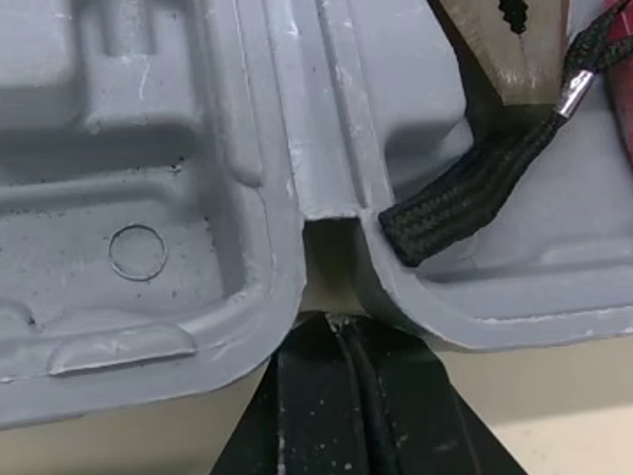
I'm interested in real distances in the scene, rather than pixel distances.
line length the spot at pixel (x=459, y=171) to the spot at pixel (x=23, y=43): 63 mm
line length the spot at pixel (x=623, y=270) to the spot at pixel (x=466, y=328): 28 mm
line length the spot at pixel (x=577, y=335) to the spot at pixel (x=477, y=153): 30 mm
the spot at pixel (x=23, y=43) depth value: 93 mm
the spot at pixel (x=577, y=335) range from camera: 94 mm
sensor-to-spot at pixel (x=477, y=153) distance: 104 mm
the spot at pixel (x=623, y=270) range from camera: 100 mm
